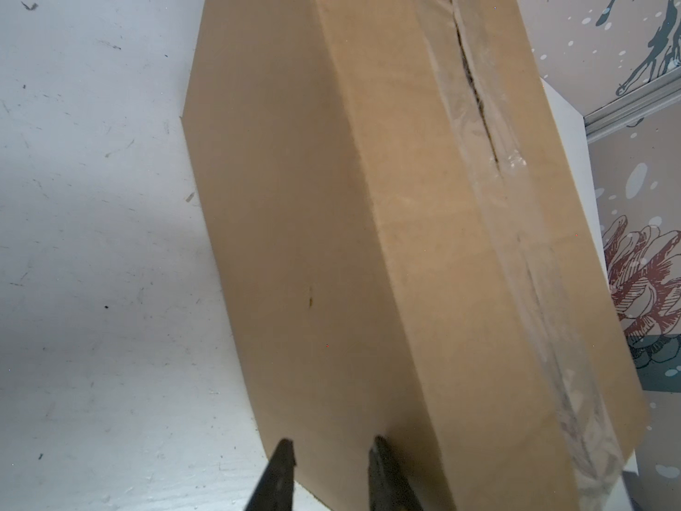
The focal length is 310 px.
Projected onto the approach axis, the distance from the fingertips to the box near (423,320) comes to 0.8 cm.
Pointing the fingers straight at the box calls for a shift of 2.6 cm right and 3.9 cm up.
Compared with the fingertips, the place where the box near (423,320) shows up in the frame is higher.
